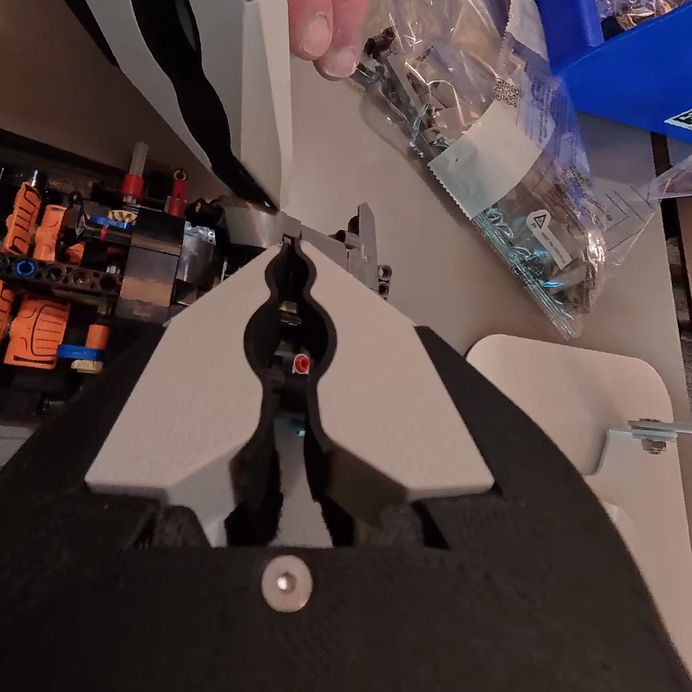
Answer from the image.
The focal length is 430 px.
How far is the grey panel at pixel [339, 245] to the point at [461, 613]? Answer: around 137 millimeters
Depth reading at the model at pixel [1, 262]? Answer: around 116 millimeters
How far off is the grey panel at pixel [339, 245] from whoever took this picture? Answer: around 170 millimeters
Check whether the point at [112, 388] lies at a greater depth than the point at [590, 294]. Yes or no? Answer: no
What distance is there between the model at pixel [1, 262] and the point at [235, 535]? Answer: around 132 millimeters
